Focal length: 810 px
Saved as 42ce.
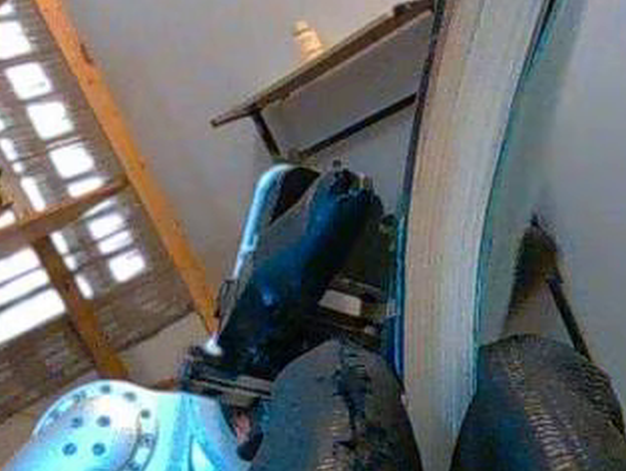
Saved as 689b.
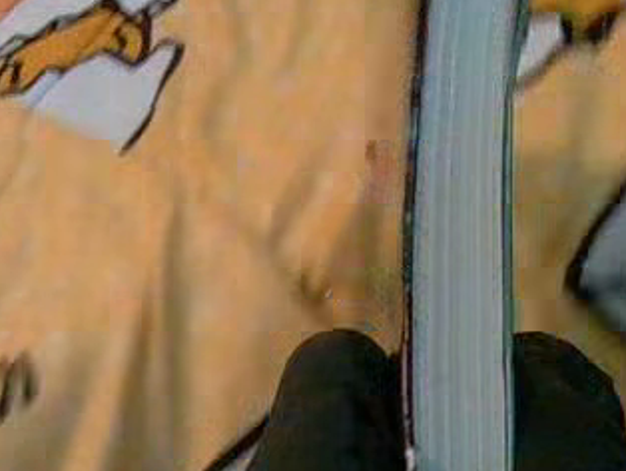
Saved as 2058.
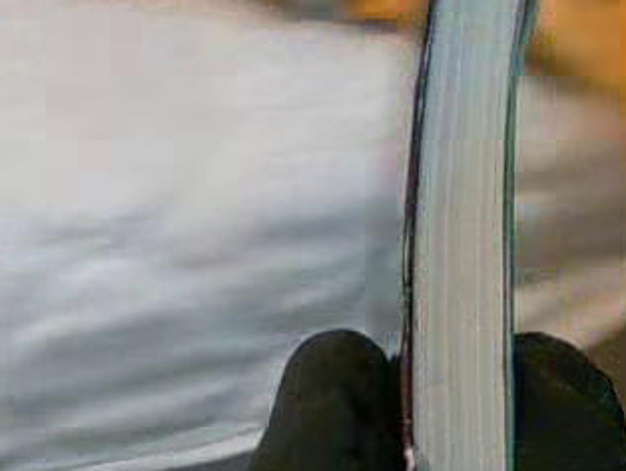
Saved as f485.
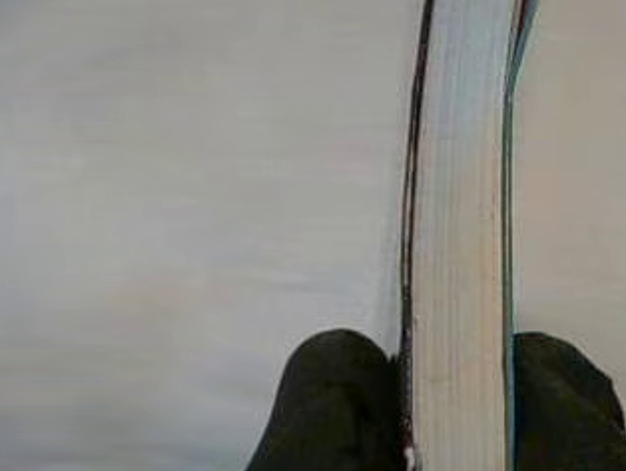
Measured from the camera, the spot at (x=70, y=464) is 35.4cm away.
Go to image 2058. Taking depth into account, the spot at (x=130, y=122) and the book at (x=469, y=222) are 40.8cm apart.
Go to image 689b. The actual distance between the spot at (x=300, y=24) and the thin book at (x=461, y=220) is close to 35.8cm.
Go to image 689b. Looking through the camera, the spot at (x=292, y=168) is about 33.4cm away.
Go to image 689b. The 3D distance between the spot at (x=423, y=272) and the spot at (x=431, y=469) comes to 1.7cm.
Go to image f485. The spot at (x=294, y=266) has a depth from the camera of 37.3cm.
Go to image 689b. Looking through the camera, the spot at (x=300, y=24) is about 41.4cm away.
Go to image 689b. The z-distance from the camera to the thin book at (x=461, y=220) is 7.2cm.
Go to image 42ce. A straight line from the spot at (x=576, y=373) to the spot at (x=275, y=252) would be 15.2cm long.
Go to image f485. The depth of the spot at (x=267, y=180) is 42.3cm.
